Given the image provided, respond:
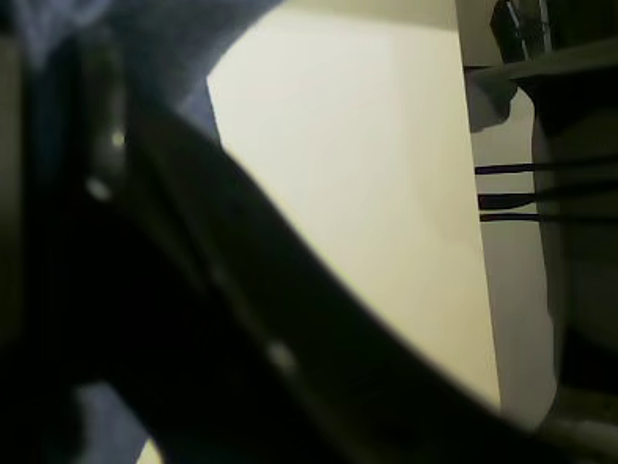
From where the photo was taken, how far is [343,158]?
0.28 metres

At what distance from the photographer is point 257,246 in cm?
8.1

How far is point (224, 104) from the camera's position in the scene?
22.0 cm

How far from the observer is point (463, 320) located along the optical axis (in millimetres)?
366

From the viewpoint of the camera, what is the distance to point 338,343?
0.07 metres

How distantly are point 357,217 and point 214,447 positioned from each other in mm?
209

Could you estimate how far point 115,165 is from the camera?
8.9 centimetres

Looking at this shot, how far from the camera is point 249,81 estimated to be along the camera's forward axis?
0.753 ft

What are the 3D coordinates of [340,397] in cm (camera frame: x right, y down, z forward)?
(0.2, 1.2, 6.8)

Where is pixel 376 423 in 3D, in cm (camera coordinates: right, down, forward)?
(0.4, 1.3, 6.6)

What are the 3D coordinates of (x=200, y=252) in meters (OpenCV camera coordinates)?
(-0.010, 0.002, 0.079)

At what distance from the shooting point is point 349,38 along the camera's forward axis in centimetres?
28.1

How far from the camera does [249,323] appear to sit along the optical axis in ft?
0.23
